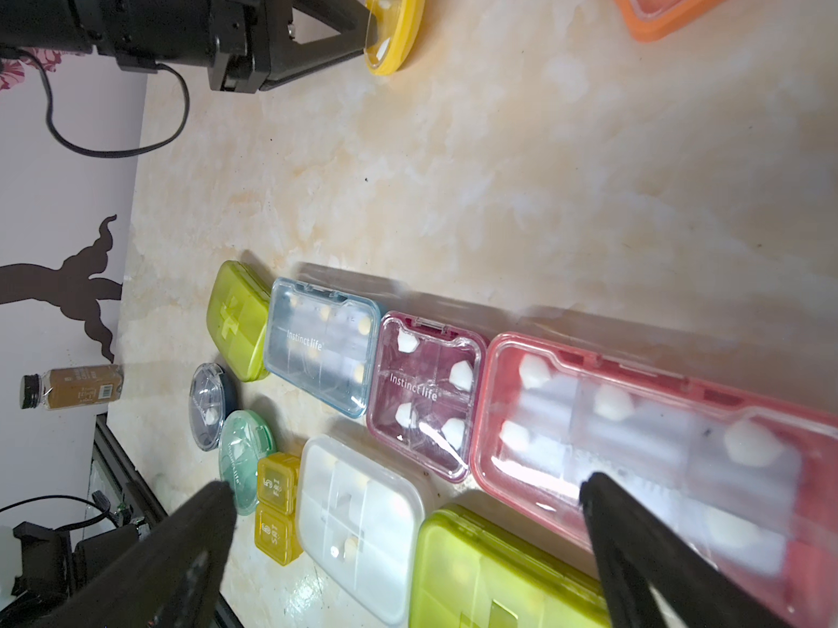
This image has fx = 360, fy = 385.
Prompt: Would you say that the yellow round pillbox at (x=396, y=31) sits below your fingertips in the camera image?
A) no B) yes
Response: A

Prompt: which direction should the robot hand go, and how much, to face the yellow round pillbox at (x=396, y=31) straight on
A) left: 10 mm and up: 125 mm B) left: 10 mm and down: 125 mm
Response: A

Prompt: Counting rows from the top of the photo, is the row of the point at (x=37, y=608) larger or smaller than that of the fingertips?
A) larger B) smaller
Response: A

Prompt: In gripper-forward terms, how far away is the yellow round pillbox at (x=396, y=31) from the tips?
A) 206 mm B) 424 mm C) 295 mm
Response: A

